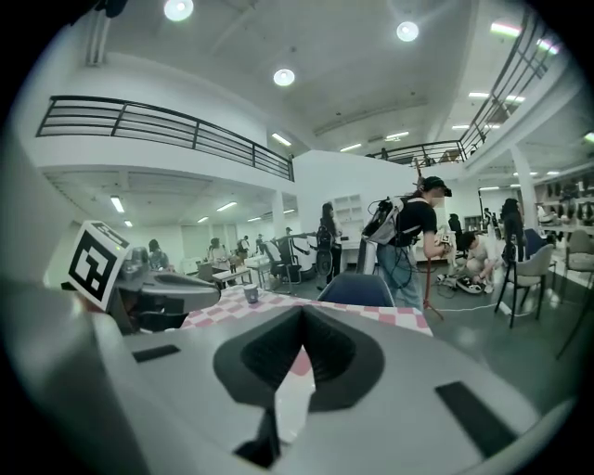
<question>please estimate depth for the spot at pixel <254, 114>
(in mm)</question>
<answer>3320mm.</answer>
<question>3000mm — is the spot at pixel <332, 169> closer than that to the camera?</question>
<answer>no</answer>
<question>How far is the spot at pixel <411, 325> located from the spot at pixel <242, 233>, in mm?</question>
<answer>Somewhere around 5739mm.</answer>
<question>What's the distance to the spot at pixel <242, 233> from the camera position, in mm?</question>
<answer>Depth: 5354mm.</answer>
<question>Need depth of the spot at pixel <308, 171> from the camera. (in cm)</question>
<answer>About 404.1cm from the camera.</answer>
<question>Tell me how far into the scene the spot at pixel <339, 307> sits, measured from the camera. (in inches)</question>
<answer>Looks like 22.8in.</answer>
